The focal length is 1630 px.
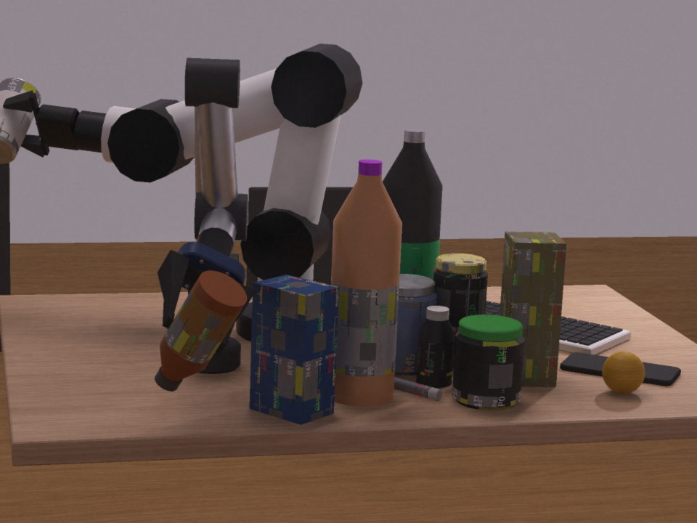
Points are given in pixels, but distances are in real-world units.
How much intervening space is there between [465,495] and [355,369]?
202.7cm

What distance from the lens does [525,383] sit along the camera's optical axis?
220.7cm

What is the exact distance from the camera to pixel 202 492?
3.992 metres

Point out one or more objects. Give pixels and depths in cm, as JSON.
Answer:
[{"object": "ball", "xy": [623, 372], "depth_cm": 216.4}, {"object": "jar", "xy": [488, 362], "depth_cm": 208.1}]

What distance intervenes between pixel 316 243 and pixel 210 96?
0.390 metres

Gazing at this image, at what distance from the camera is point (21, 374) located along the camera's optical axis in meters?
2.170

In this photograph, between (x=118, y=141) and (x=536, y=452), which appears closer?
(x=118, y=141)

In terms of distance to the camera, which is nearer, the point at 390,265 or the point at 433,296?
the point at 390,265

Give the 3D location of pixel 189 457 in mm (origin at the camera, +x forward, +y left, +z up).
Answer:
(1966, 191, -236)

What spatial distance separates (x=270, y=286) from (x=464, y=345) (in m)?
0.268

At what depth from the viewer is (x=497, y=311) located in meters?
2.523

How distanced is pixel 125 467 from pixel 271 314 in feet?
7.285

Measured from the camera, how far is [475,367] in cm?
208.7

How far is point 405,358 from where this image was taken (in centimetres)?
222.2

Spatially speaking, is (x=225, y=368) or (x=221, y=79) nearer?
(x=221, y=79)

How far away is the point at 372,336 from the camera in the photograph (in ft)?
6.812

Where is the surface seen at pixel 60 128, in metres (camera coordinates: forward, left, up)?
(2.392, 0.422, 0.194)

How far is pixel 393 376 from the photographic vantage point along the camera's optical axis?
6.957 feet
